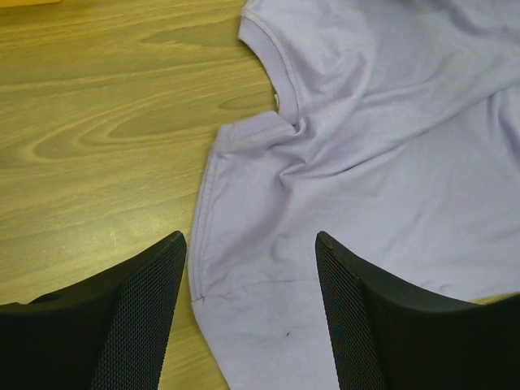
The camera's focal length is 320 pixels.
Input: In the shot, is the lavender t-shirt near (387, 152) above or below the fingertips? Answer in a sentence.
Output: In the shot, the lavender t-shirt near (387, 152) is above the fingertips.
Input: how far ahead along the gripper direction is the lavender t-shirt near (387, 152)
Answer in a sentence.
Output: In the pointing direction, the distance still to close between the jaws and the lavender t-shirt near (387, 152) is 6.2 in.
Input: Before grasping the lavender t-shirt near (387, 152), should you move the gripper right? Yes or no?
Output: Yes
